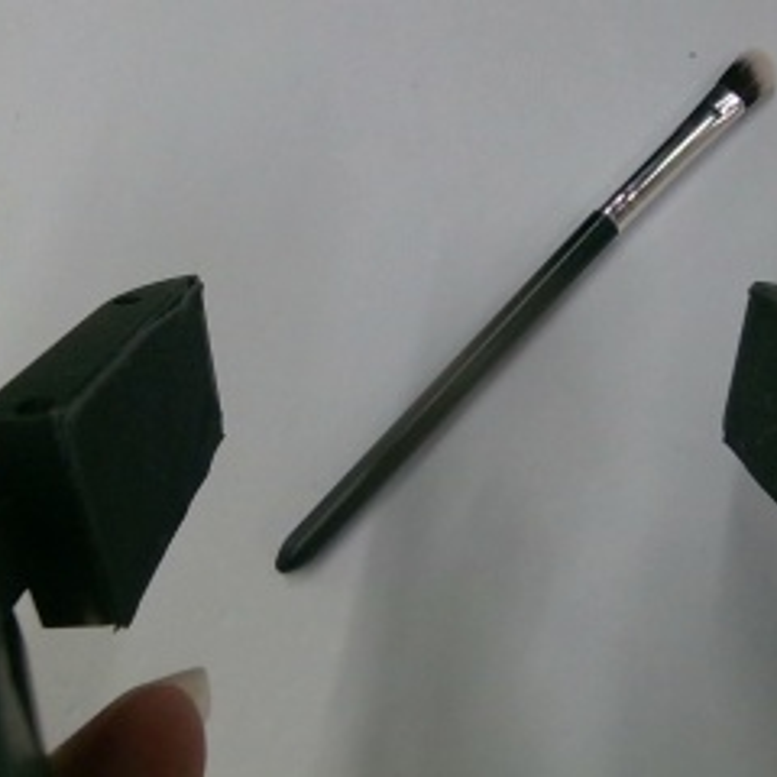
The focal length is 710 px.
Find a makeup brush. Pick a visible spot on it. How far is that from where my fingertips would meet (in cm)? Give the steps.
Where the fingertips would meet: pixel (464, 358), depth ≈ 10.8 cm
Makeup brush: pixel (739, 89), depth ≈ 16.0 cm
Forward = object depth - fingertip depth = 16.0 - 10.8 = 5.2 cm
Right of the fingertips ≈ 6.5 cm
Down from the fingertips ≈ -6.4 cm
Distance = √(forward² + right² + down²) = √(5.2² + 6.5² + (-6.4)²) = 10.5 cm
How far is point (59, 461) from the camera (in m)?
0.069
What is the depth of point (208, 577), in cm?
15.5
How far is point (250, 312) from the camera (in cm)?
16.8
